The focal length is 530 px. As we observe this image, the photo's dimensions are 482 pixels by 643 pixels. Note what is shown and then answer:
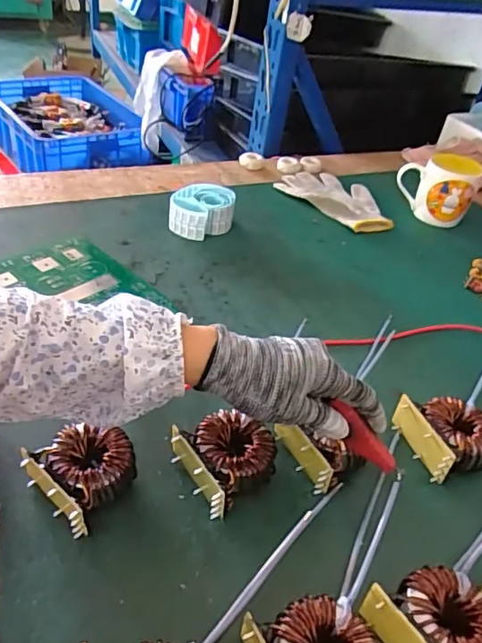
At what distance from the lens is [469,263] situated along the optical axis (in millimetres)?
812

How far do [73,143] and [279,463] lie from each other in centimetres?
145.9

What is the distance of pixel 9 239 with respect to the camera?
0.690m

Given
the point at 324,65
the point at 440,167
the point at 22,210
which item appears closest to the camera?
the point at 22,210

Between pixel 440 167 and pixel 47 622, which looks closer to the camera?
pixel 47 622

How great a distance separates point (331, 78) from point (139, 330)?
106.2 centimetres

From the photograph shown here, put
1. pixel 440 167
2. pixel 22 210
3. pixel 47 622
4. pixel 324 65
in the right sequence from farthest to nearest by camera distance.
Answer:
pixel 324 65 > pixel 440 167 > pixel 22 210 > pixel 47 622

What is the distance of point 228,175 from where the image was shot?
95.3 cm

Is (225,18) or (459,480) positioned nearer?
(459,480)

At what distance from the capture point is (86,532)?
39.8 centimetres

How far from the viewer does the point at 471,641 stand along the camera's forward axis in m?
0.352

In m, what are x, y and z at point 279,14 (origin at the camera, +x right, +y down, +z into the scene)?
(0.065, -0.551, 0.974)

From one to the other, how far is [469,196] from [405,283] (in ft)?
0.776

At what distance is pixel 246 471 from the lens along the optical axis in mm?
431

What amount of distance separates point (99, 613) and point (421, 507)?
28.2cm

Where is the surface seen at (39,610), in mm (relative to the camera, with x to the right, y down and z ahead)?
(-138, 198, 351)

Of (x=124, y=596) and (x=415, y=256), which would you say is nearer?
(x=124, y=596)

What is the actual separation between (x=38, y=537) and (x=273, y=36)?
92.6 centimetres

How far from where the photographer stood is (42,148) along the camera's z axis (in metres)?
1.583

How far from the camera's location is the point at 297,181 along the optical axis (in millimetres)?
962

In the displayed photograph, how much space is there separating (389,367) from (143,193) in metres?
0.474

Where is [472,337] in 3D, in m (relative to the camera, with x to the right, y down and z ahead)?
(0.274, 0.019, 0.661)

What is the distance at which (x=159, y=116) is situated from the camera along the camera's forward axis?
1.656 meters
